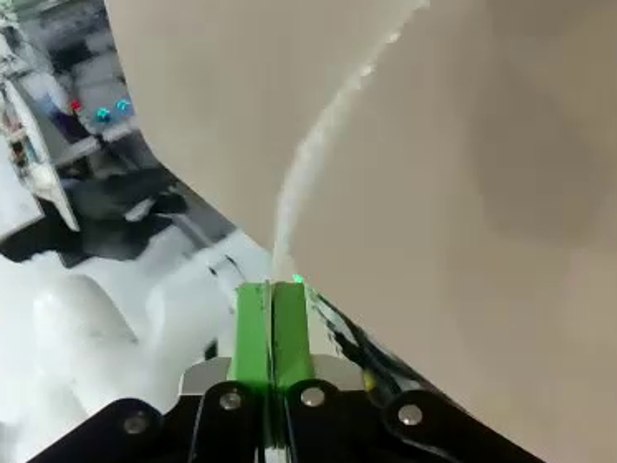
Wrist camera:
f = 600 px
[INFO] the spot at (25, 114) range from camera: 210.9 centimetres
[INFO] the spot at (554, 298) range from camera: 33.2 centimetres
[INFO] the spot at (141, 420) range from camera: 10.6 centimetres
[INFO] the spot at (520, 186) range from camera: 31.1 centimetres
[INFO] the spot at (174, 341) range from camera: 75.0 centimetres
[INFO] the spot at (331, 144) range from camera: 44.0 centimetres
